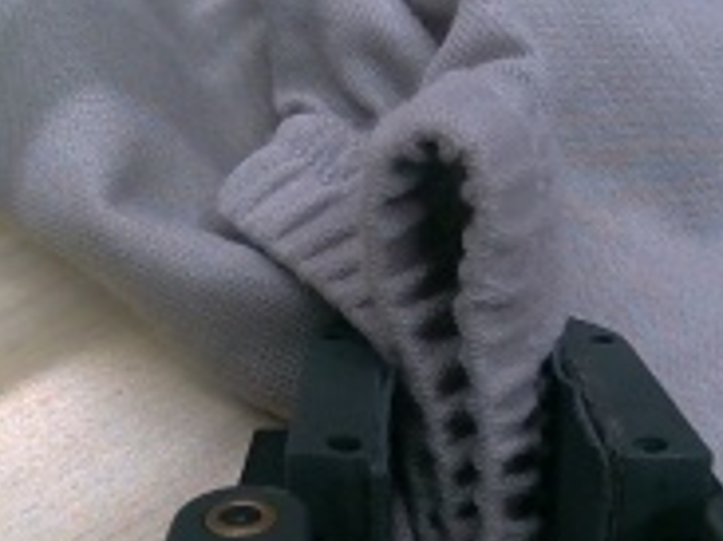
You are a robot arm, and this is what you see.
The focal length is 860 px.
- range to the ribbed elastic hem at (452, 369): 87 millimetres
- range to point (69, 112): 99 millimetres
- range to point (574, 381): 84 millimetres
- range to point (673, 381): 100 millimetres
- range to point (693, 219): 109 millimetres
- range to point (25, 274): 123 millimetres
